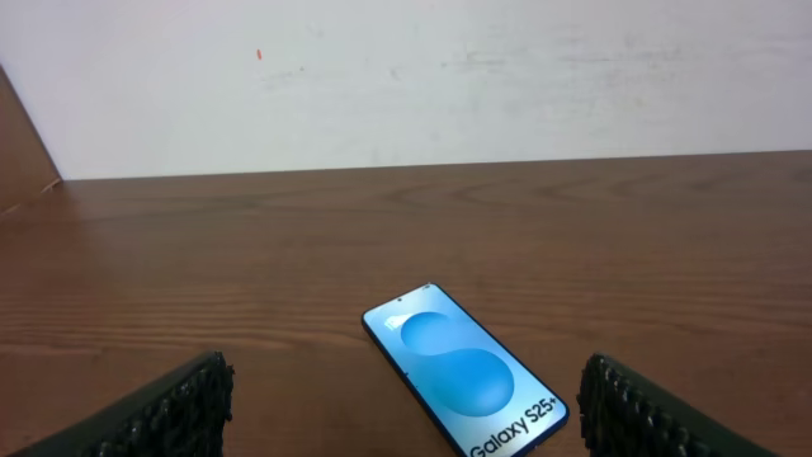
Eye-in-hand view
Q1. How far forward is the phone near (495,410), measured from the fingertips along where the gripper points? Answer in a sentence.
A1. The gripper's remaining advance to be level with the phone near (495,410) is 114 millimeters.

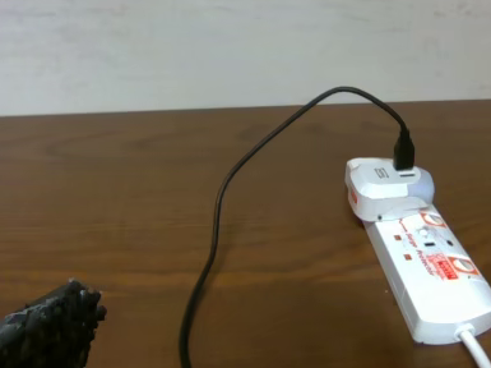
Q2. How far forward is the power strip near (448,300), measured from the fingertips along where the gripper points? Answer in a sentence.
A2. The gripper's remaining advance to be level with the power strip near (448,300) is 144 millimeters.

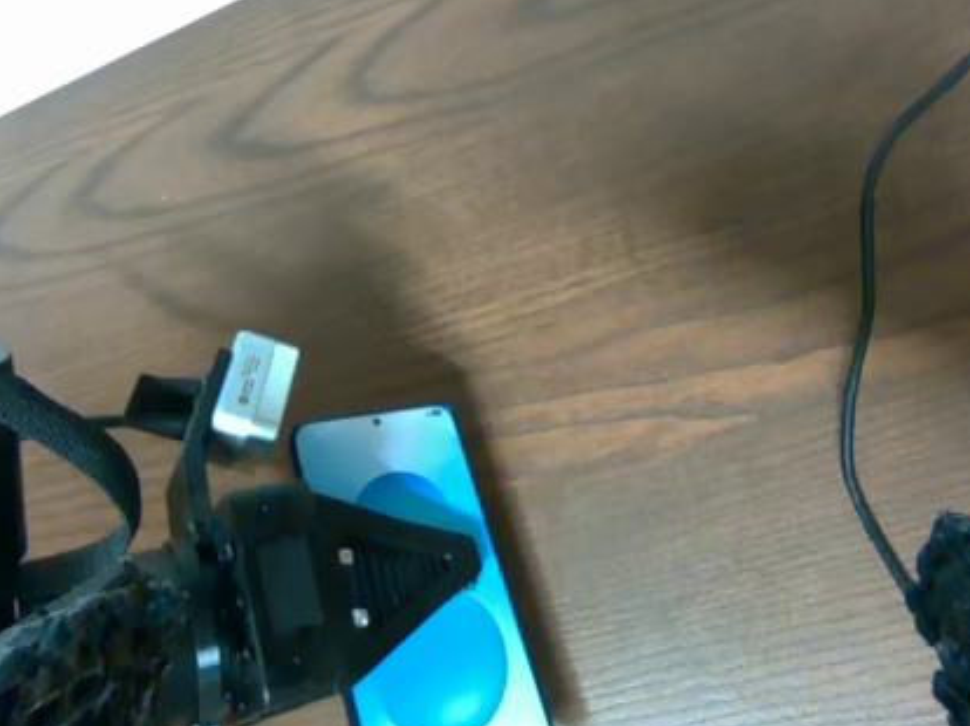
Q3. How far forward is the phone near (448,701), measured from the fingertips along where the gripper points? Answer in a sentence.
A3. The gripper's remaining advance to be level with the phone near (448,701) is 133 millimeters.

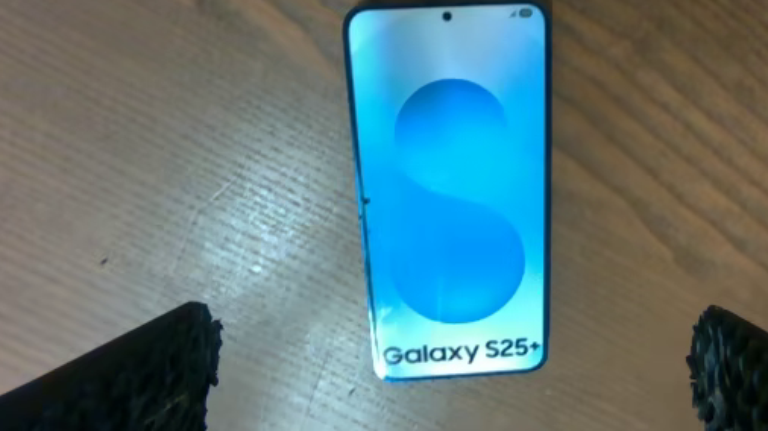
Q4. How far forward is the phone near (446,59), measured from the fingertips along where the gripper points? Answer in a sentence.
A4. The gripper's remaining advance to be level with the phone near (446,59) is 109 millimeters.

